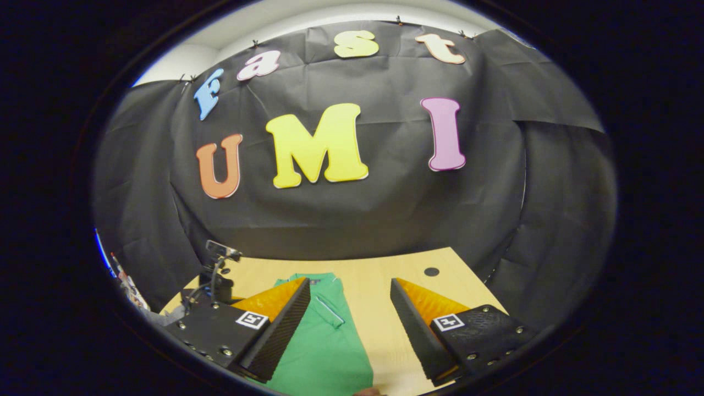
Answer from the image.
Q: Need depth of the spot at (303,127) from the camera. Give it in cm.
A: ~56 cm.
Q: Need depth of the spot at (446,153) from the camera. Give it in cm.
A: ~53 cm.
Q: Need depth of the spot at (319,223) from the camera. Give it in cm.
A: ~63 cm.
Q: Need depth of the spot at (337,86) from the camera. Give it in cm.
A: ~52 cm.
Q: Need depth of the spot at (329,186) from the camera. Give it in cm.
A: ~60 cm.
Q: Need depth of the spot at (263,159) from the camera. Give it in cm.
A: ~59 cm.
